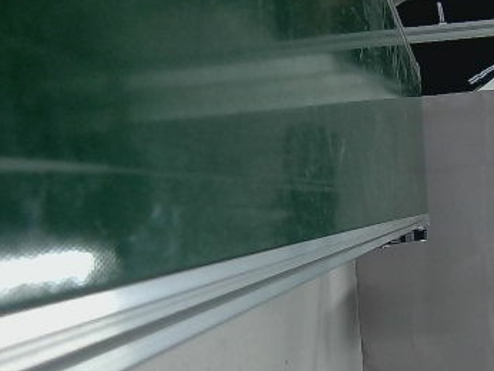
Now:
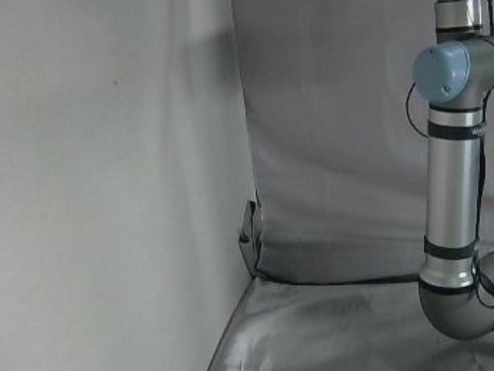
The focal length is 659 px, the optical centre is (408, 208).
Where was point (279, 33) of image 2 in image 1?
[394, 292]
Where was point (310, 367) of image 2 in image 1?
out of view
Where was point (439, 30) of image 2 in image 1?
out of view
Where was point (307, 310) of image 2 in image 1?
out of view
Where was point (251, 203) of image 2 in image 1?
out of view
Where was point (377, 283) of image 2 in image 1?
out of view
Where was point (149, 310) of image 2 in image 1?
out of view
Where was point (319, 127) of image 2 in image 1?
out of view
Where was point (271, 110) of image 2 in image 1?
[385, 358]
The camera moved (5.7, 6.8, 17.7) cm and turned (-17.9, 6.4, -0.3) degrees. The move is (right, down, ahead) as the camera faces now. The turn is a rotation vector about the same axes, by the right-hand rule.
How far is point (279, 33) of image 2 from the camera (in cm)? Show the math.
Match in image 1: (394, 292)
Lens distortion: small
With the camera's turn undone = (394, 292) rotated by (17.9, -6.4, 0.3) degrees = (319, 84)
Parallax in y = 84 - 33 = 51 px
Pixels from centre = 84 - 208 = -124 px
Depth = (focal length · move down - pixels from centre · move ahead) / parallax = (659 · 6.8 - (-124) · 17.7) / 51 = (4481.2 - (-2194.8)) / 51 = 6676 / 51 = 130.9 cm
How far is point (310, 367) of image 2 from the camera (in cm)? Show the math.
Match in image 1: out of view, so can't triangulate
Depth by eye ≈ 113.8 cm
